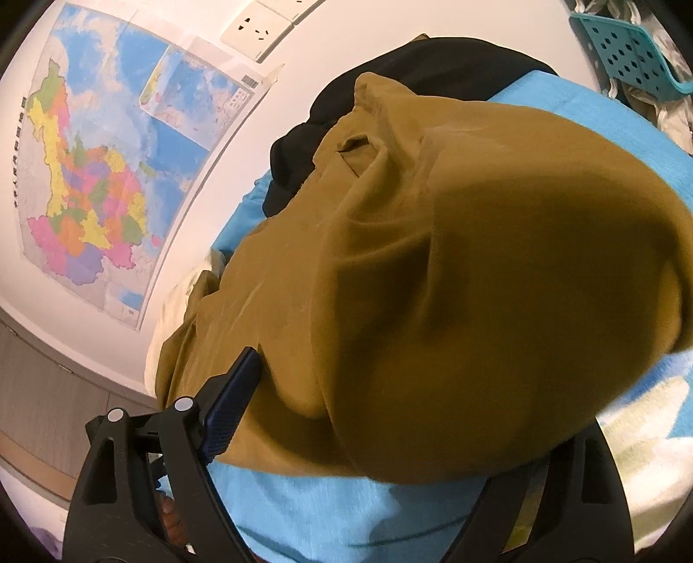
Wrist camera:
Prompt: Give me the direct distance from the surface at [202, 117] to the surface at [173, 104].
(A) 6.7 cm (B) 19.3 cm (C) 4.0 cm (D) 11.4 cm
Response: A

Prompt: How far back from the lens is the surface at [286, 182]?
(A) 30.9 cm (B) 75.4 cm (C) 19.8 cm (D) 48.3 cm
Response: A

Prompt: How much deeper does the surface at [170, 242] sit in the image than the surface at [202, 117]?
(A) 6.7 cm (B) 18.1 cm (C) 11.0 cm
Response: B

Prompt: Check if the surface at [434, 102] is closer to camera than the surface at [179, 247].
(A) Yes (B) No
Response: A

